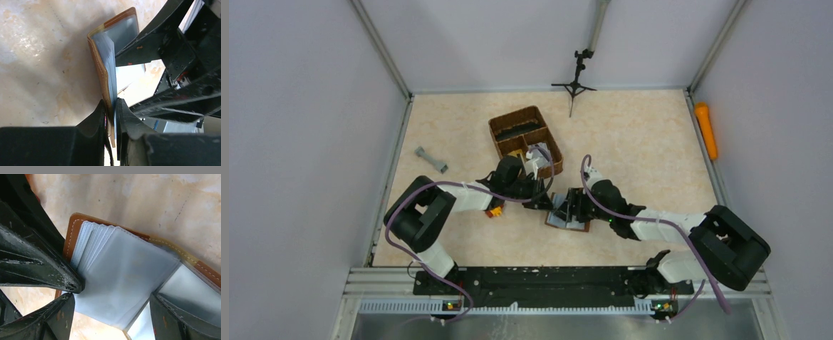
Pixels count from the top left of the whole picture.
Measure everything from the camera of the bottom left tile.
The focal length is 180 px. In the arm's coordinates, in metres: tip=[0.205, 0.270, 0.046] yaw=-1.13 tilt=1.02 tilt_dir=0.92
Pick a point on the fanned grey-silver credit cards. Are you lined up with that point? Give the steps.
Fanned grey-silver credit cards: pixel (122, 275)
Where the gripper would land if lowered vertically: (110, 296)
Error right in the image ≈ 0.014 m
Error up in the image ≈ 0.019 m
Image right, in the arm's axes = (cos(yaw), sin(yaw)) = (cos(-1.13), sin(-1.13)) = (0.427, -0.904)
Image up, in the arm's axes = (-sin(yaw), cos(yaw)) = (0.904, 0.427)
Move = error right * image right + error up * image up = 0.014 * (0.427, -0.904) + 0.019 * (0.904, 0.427) = (0.023, -0.005) m
Goal = tip + move = (0.205, 0.270) + (0.023, -0.005) = (0.228, 0.265) m
Length of the move = sqrt(0.023^2 + (-0.005)^2) = 0.024 m
Lined up (within 0.02 m)? 0.024 >= 0.02, so no
